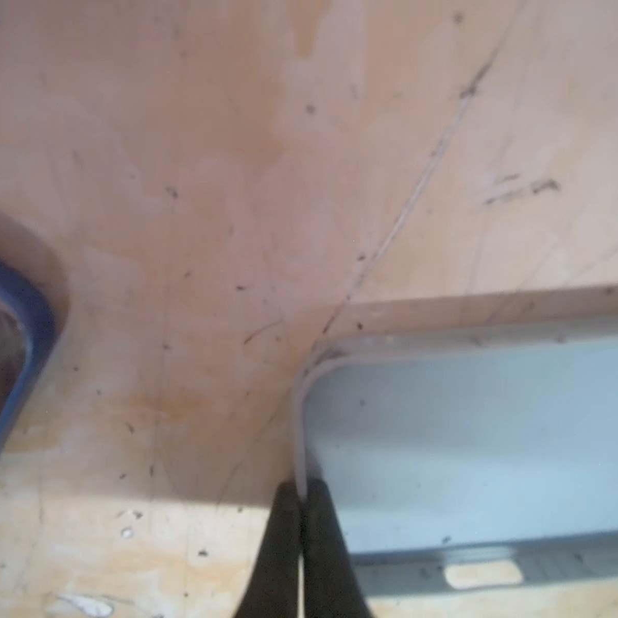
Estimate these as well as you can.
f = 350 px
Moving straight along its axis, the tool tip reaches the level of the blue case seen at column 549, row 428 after 0.7 cm.
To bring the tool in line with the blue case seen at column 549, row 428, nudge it right.
